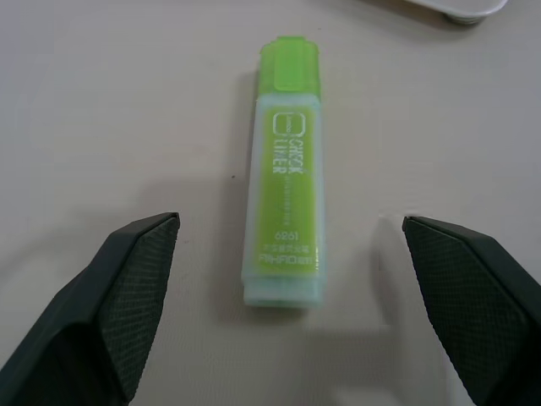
For the highlighter at (284, 174), the width is 2 centimetres.
Measured from the camera, the highlighter at (284, 174) is 10 centimetres away.
